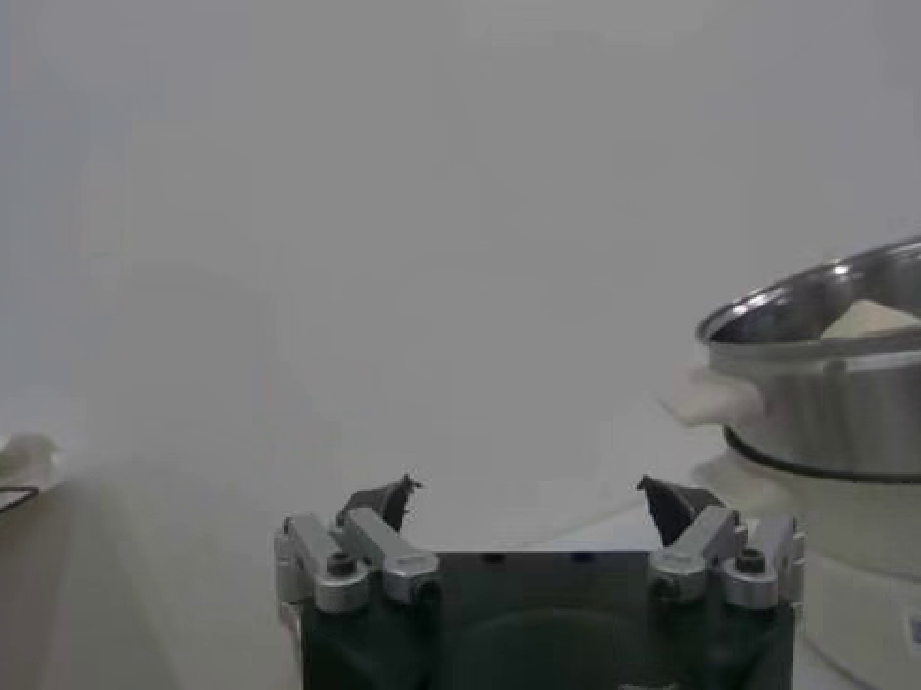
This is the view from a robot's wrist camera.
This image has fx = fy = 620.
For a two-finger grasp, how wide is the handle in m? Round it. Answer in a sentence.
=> To fit around the handle, the fingers should spread 0.06 m.
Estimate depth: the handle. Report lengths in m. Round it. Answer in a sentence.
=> Looking through the camera, the handle is about 0.35 m away.
